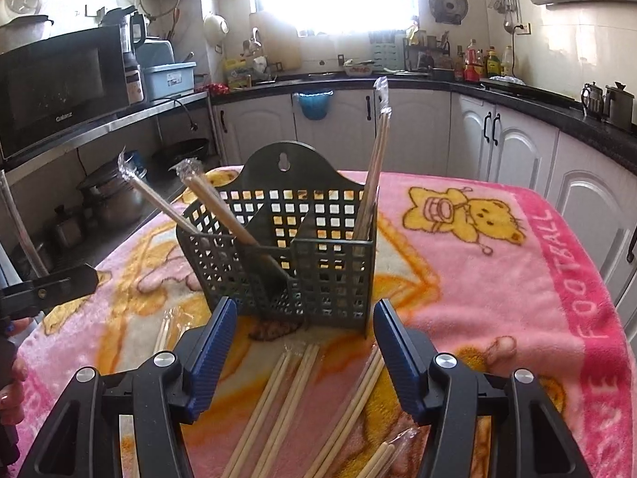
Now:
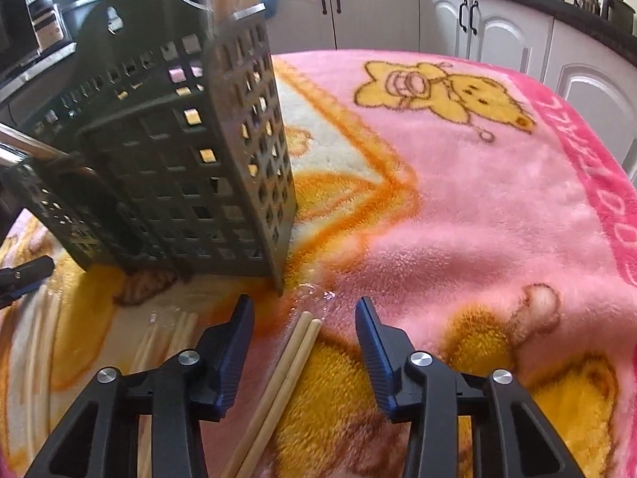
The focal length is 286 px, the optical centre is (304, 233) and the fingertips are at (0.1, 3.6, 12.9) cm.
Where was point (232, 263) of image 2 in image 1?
[342, 320]
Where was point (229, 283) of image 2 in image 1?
[335, 331]
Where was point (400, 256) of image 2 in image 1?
[429, 321]
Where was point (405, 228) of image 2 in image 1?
[431, 308]
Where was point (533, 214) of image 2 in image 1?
[509, 300]
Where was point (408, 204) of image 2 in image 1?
[434, 295]
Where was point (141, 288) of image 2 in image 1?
[272, 330]
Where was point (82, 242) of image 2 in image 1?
[237, 296]
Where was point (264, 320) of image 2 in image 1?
[357, 351]
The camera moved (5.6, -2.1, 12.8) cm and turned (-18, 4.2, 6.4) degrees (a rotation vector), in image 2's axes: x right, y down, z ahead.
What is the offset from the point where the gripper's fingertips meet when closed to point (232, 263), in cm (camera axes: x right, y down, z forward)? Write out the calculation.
Match in image 1: (342, 320)
Lens distortion: small
With the camera's turn undone = (342, 320) rotated by (18, -4.2, -6.4) degrees = (324, 224)
Disparity in x = 324 - 232 = 92 px
Pixels from centre = 324 - 304 = 20 px
Depth = (focal length × move right - pixels from centre × move ahead) / disparity = (286 × 5.6 - 20 × 12.8) / 92 = (1601.6 - 256) / 92 = 1345.6 / 92 = 14.6 cm
Right of the camera = (x - centre x) × depth / focal length = (232 - 304) × 14.6 / 286 = -3.7 cm
Down from the camera = (y - centre y) × depth / focal length = (263 - 233) × 14.6 / 286 = 1.5 cm
Offset = (right, down, depth) - fingertips = (-3.7, 1.5, 14.6) - (0.1, 3.6, 12.9) = (-3.8, -2.1, 1.7) cm
Would the fingertips close on that exact spot? no
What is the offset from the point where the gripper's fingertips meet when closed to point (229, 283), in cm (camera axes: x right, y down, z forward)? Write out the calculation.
Match in image 1: (335, 331)
Lens distortion: small
With the camera's turn undone = (335, 331) rotated by (18, -4.2, -6.4) degrees = (318, 235)
Disparity in x = 318 - 229 = 89 px
Pixels from centre = 318 - 304 = 14 px
Depth = (focal length × move right - pixels from centre × move ahead) / disparity = (286 × 5.6 - 14 × 12.8) / 89 = (1601.6 - 179.2) / 89 = 1422.4 / 89 = 16.0 cm
Right of the camera ≈ -4.4 cm
Down from the camera ≈ 2.9 cm
Offset = (right, down, depth) - fingertips = (-4.4, 2.9, 16.0) - (0.1, 3.6, 12.9) = (-4.5, -0.7, 3.1) cm
Would the fingertips close on that exact spot? no
